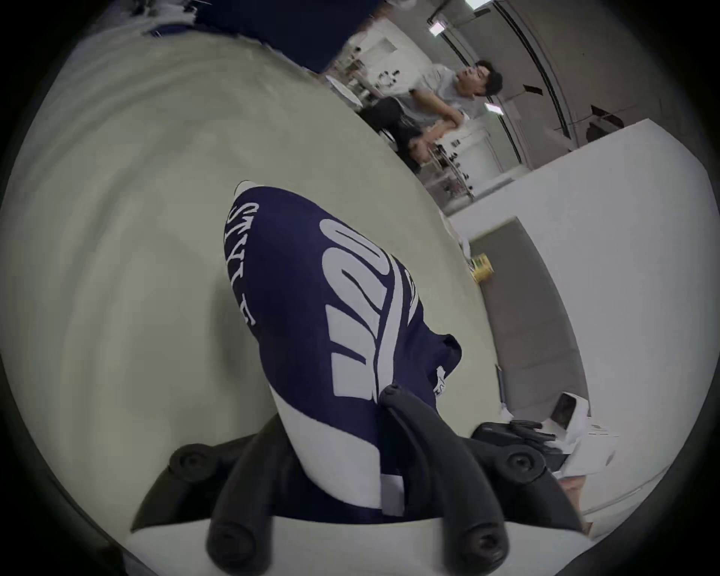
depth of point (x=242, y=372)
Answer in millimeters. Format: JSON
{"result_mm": 131}
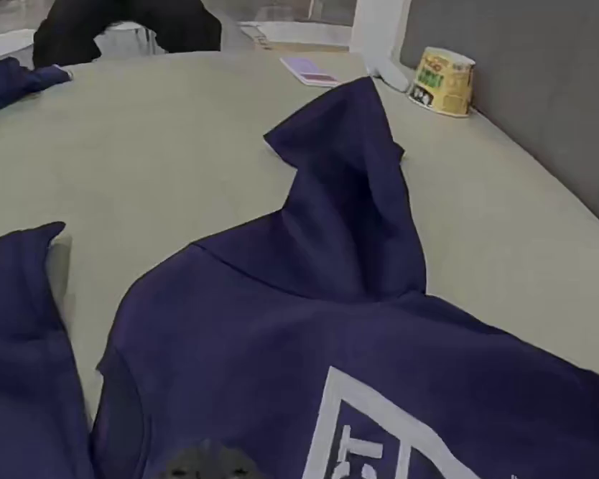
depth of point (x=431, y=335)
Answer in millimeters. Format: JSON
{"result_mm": 319}
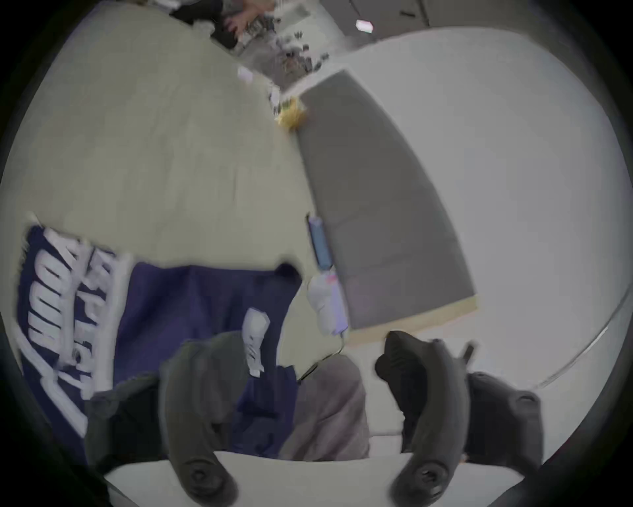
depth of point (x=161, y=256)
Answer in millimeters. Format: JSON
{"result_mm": 171}
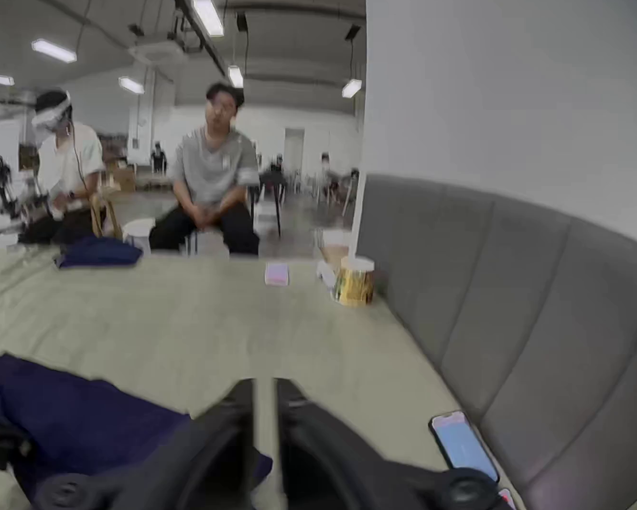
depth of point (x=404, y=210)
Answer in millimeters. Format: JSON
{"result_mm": 729}
